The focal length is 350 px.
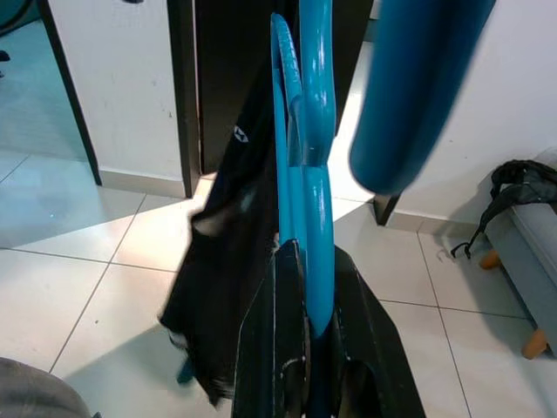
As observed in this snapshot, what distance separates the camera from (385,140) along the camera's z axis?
0.212 feet

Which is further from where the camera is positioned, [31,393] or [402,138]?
[31,393]

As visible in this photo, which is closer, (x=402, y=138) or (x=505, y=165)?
(x=402, y=138)

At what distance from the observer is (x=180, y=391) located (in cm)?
89.8

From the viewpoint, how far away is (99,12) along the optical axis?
959 millimetres

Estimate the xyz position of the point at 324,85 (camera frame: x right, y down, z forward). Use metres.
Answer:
(0.010, -0.026, 0.074)

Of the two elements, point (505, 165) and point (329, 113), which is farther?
point (505, 165)

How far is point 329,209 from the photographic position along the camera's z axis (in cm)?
7.7

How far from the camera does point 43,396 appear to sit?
0.456 metres

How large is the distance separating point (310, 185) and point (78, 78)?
49.86 inches

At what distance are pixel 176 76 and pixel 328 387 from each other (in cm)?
113.7

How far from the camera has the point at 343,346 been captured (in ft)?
0.209

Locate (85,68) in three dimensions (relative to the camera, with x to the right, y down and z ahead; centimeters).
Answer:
(-59.0, -43.1, 107.1)

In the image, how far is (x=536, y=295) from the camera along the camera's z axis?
98.4 centimetres

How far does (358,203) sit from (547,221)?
0.638 m

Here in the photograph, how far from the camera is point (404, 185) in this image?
75 mm
